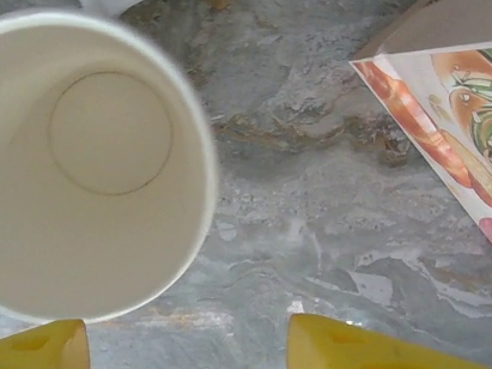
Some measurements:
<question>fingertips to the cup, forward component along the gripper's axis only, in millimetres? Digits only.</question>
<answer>142</answer>
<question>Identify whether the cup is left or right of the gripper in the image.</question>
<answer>left</answer>
